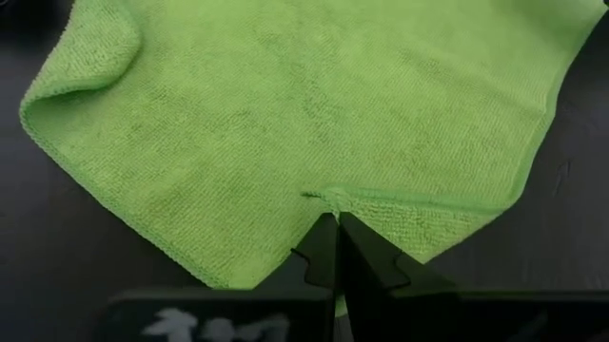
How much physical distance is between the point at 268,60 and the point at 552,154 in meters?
0.180

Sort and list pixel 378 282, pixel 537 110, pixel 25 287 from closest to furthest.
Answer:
pixel 378 282
pixel 25 287
pixel 537 110

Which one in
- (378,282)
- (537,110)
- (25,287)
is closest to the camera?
(378,282)

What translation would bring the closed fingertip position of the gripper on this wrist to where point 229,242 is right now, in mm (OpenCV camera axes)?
(-45, 13, 30)

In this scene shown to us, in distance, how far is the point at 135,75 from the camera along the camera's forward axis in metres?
0.170

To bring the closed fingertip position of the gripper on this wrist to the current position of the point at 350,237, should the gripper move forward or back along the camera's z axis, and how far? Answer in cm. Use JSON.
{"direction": "back", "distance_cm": 2.5}

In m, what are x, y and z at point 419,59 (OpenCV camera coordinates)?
(0.068, -0.068, 0.183)

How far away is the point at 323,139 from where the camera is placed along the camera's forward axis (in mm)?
160

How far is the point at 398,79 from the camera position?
17.7 centimetres

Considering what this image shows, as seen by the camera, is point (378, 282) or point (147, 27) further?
point (147, 27)

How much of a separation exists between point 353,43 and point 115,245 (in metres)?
0.167

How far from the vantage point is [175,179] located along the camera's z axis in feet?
0.474

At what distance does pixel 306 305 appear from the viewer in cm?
3.5

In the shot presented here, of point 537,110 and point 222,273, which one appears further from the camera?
point 537,110

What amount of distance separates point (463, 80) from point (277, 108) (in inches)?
4.29

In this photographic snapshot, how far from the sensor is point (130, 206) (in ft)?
0.457

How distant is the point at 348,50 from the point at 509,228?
0.133 meters

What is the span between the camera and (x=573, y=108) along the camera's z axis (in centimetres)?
20.4

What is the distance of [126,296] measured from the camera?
35 millimetres

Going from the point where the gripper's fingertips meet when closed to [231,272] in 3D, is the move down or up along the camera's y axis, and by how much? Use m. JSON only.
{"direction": "down", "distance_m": 0.025}

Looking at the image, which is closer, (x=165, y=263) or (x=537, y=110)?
(x=165, y=263)

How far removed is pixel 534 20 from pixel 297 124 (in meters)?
0.184

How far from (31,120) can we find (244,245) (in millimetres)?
120

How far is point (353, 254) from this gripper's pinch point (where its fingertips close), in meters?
0.029

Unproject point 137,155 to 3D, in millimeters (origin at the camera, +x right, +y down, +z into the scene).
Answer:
(-82, -8, 148)

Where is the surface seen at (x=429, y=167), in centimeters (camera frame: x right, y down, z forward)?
(6.2, -0.3, 15.3)

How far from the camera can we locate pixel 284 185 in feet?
0.486
